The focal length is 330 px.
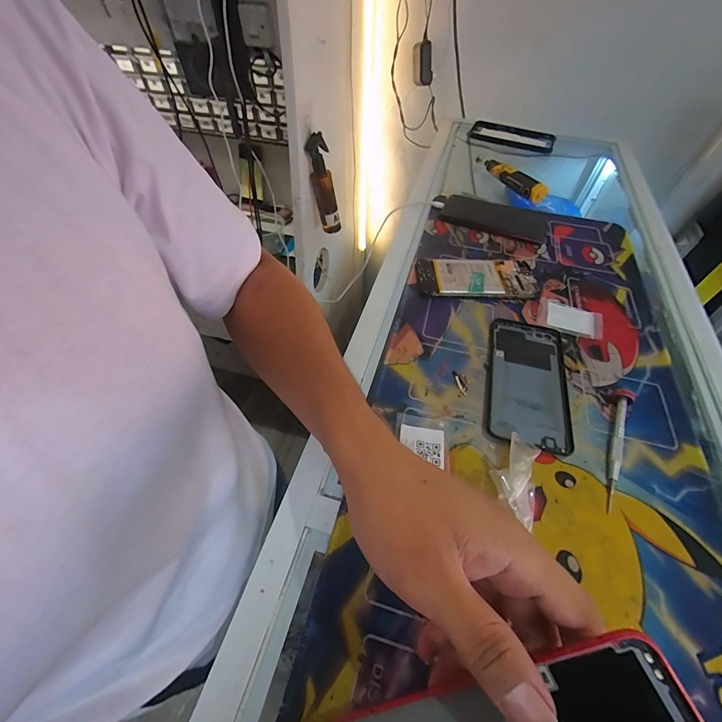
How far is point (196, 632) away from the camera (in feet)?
0.97

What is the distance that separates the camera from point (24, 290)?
13.8cm

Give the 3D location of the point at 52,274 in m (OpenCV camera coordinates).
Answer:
(-0.136, -0.038, 0.147)

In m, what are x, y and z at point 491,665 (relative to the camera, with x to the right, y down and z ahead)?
(0.050, 0.117, 0.128)

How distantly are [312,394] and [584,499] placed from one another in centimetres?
23.9

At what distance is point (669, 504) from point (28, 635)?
1.356 ft

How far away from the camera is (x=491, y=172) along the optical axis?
60.0 cm

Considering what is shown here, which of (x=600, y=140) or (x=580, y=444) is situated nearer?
(x=580, y=444)

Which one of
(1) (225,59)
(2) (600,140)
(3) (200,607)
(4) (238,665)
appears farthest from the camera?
(2) (600,140)

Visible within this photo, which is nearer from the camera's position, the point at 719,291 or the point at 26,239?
the point at 26,239

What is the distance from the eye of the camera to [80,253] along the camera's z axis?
0.529 feet

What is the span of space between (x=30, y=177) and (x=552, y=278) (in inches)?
19.33

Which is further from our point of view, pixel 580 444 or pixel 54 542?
pixel 580 444

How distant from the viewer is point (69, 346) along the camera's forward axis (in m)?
0.15

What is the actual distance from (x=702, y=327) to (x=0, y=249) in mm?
597

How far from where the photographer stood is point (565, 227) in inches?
20.28

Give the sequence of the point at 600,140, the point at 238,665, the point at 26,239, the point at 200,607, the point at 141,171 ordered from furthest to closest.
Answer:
the point at 600,140, the point at 200,607, the point at 238,665, the point at 141,171, the point at 26,239

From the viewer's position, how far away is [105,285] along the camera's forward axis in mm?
170

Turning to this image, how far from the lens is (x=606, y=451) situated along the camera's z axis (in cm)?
29.7

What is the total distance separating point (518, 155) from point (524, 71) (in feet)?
0.59

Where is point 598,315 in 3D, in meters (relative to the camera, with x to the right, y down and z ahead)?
(0.279, -0.053, 0.391)

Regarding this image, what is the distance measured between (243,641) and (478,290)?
40.1cm

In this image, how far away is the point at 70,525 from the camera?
15.4 cm
